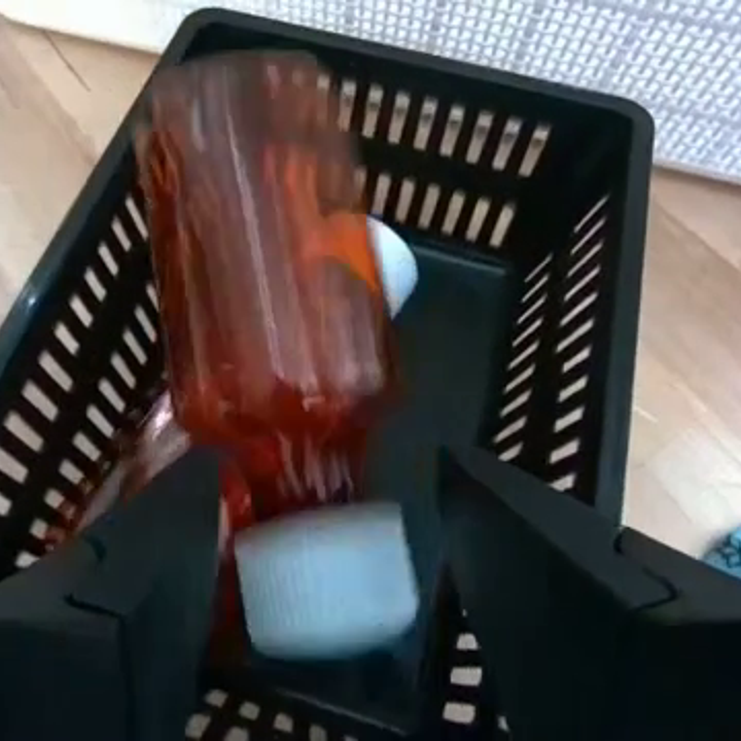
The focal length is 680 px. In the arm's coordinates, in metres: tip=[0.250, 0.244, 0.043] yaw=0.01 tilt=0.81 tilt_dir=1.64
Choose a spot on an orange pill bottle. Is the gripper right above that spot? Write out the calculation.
Orange pill bottle: at (252, 328)
Where the gripper would land: (343, 484)
Error right in the image ≈ -0.014 m
Error up in the image ≈ 0.019 m
Image right, in the arm's axes = (cos(yaw), sin(yaw)) = (cos(0.01), sin(0.01)) = (1.000, 0.010)
Image up, in the arm's axes = (-sin(yaw), cos(yaw)) = (-0.010, 1.000)
Move = error right × image right + error up × image up = -0.014 × (1.000, 0.010) + 0.019 × (-0.010, 1.000) = (-0.014, 0.019) m
New position = tip + move = (0.250, 0.244) + (-0.014, 0.019) = (0.236, 0.263) m
Length of the move = √((-0.014)² + 0.019²) = 0.024 m
Lined up (within 0.02 m)? 0.024 ≥ 0.02, so no
